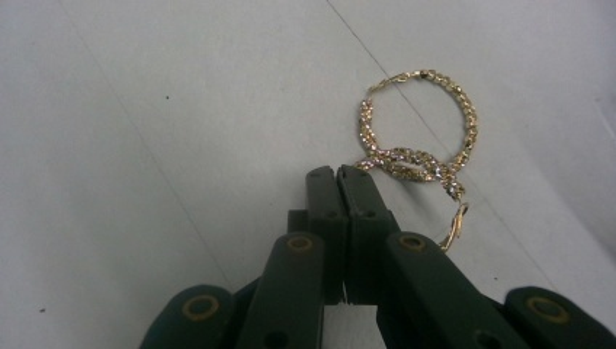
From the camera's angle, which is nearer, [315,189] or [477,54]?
[315,189]

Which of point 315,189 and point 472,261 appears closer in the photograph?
point 315,189

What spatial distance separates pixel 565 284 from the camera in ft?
0.354

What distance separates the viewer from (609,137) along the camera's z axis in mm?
117

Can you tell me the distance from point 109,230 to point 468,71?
14.7cm

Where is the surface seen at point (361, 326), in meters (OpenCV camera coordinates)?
(0.018, 0.051, 0.106)

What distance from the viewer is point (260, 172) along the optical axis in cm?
11.6

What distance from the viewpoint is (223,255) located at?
0.111 metres

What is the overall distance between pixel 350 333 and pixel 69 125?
0.130 m

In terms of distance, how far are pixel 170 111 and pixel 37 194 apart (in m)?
0.058

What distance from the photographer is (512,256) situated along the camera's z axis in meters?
0.110

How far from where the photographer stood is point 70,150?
0.119 m

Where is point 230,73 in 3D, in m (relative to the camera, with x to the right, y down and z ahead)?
(-0.030, -0.039, 0.123)

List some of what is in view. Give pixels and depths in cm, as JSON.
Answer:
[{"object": "table", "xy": [147, 146], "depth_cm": 11.9}]

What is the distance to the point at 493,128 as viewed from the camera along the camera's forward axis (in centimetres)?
11.8

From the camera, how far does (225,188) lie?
0.115m

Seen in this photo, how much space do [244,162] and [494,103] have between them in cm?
9.7
